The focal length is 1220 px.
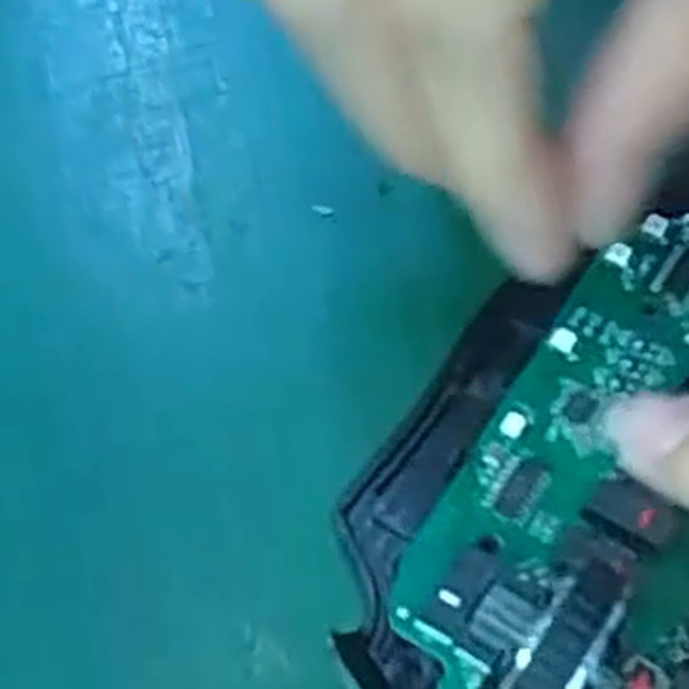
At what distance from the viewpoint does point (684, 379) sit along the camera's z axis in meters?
0.198

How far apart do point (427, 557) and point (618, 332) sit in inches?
1.94

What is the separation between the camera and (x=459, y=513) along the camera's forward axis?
7.40 inches

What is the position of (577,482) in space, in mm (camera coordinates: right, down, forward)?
(36, 21, 191)

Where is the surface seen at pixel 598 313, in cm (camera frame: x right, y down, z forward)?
(4.1, -0.5, 20.3)

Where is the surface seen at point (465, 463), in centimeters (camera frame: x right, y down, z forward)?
(1.9, 1.9, 19.2)

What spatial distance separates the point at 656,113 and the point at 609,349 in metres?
0.044

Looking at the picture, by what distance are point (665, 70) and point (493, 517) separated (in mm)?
69

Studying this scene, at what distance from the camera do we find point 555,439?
0.637 ft

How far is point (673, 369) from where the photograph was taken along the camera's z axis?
7.83 inches

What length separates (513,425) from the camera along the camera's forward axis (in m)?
0.193

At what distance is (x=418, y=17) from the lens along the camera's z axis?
0.512 feet

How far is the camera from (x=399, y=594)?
182mm

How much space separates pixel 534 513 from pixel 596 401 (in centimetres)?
2.1

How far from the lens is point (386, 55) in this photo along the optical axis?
6.43 inches

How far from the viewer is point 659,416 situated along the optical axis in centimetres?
18.1
